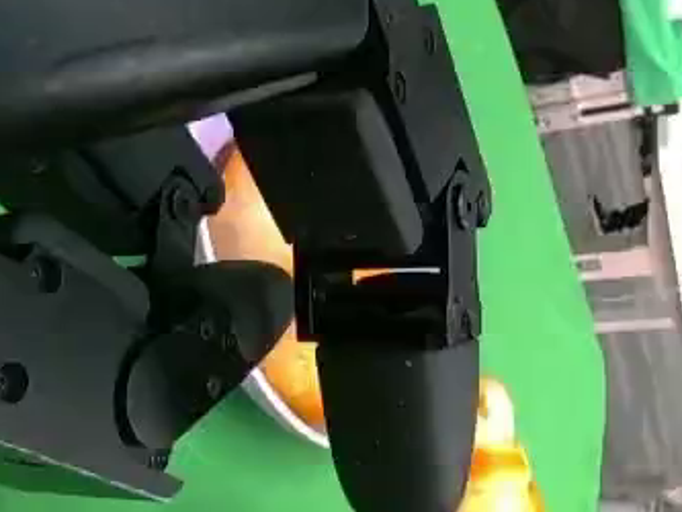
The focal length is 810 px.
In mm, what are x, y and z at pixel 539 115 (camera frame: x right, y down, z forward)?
(283, -201, 1141)

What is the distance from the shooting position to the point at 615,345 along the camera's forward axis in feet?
14.85

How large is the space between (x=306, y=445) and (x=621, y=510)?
2.73 m

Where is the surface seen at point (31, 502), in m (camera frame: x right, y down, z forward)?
(-0.072, 0.058, 0.191)

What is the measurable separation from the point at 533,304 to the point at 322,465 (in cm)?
32.2

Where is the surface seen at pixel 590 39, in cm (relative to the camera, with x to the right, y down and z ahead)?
(32.7, -28.4, 104.3)

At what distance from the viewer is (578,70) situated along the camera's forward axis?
107.8 centimetres

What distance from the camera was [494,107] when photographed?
0.56 metres

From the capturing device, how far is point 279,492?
0.923 ft

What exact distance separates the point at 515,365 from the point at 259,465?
0.982 ft

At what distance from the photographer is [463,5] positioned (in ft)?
1.72

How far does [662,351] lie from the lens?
4545 mm

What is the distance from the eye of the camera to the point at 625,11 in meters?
1.00

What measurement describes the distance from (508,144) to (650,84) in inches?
22.50

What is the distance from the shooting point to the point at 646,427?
4.55 metres

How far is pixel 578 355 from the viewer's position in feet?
2.32

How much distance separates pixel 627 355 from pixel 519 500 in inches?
175.68
